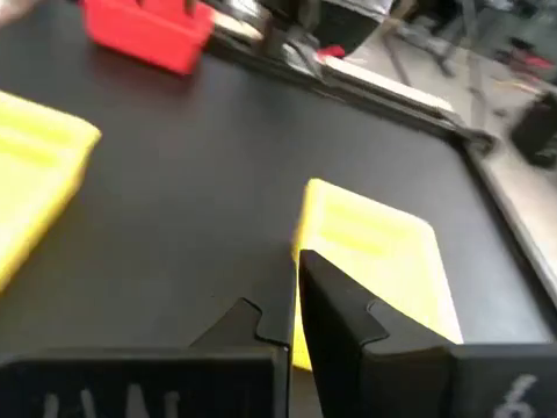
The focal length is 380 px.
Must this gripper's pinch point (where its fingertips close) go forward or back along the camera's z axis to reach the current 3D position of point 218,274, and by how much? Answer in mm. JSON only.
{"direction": "forward", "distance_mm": 199}

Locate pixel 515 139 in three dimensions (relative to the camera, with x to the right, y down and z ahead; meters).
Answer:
(2.022, -0.588, 3.273)

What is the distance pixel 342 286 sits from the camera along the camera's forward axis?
8.3 centimetres

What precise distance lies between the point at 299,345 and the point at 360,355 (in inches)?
8.36

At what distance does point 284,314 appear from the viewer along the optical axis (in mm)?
70

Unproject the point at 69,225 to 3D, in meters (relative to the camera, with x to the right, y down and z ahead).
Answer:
(-0.163, 0.013, 0.289)

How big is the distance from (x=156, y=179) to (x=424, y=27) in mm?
4318

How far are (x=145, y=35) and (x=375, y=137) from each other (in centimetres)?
35.1

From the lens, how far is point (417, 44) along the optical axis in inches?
158.98

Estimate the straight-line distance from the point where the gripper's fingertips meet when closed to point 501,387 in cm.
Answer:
7.4

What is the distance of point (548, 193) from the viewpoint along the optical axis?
2.825 metres

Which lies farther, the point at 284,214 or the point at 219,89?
the point at 219,89

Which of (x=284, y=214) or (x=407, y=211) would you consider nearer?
(x=284, y=214)

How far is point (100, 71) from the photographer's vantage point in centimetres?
44.7

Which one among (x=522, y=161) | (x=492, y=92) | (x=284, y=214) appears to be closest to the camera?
(x=284, y=214)

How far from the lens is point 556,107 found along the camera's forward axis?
119.47 inches

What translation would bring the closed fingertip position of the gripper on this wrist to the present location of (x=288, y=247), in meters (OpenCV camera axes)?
(0.002, 0.018, 0.248)

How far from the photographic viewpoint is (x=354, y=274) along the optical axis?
0.352 meters

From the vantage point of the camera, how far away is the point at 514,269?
18.23 inches

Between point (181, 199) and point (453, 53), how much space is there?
4.710 meters

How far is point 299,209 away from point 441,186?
0.846 feet

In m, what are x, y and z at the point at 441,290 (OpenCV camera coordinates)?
(0.125, 0.063, 0.294)

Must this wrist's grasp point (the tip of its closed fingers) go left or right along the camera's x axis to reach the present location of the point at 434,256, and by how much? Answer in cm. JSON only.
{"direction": "right", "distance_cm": 12.3}

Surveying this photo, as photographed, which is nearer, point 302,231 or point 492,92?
point 302,231

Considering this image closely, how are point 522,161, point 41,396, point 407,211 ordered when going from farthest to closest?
point 522,161, point 407,211, point 41,396

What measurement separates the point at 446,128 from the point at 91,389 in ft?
2.363

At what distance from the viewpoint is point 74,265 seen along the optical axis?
268 millimetres
